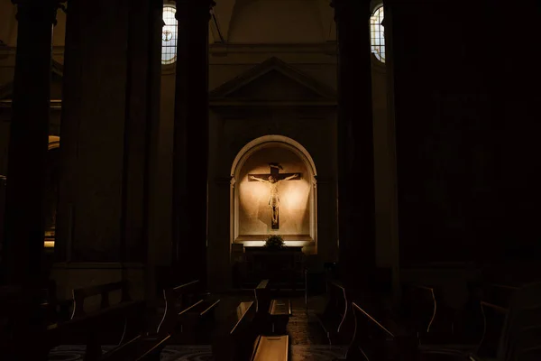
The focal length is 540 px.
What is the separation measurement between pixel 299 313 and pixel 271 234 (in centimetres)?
774

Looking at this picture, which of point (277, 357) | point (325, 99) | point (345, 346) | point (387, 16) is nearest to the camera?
point (277, 357)

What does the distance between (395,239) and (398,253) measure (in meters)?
0.23

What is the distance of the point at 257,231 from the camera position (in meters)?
18.8

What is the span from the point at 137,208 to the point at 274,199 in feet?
31.5

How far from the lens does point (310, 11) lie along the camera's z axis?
1898cm

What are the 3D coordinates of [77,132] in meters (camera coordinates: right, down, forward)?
(-3.40, -0.85, 9.53)

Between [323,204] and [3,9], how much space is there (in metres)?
12.9

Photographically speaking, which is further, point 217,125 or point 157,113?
point 217,125

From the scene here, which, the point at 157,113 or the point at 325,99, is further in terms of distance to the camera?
the point at 325,99

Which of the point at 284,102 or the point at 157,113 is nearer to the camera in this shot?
the point at 157,113

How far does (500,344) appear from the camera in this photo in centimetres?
250

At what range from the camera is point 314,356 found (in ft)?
20.4

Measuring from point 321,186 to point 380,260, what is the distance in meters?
3.00

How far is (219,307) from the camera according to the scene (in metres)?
12.3

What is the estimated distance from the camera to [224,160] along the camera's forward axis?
1780 cm

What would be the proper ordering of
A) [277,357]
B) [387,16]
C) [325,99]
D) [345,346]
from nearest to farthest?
[277,357] → [345,346] → [387,16] → [325,99]

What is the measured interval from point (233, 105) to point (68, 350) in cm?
1224

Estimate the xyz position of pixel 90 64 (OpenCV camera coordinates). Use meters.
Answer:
(-3.21, -2.07, 9.68)

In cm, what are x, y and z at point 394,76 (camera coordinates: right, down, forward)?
(204, -171, 891)

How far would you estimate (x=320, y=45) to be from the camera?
18609 millimetres

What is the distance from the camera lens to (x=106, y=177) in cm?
938

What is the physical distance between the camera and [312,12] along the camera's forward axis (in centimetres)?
1897
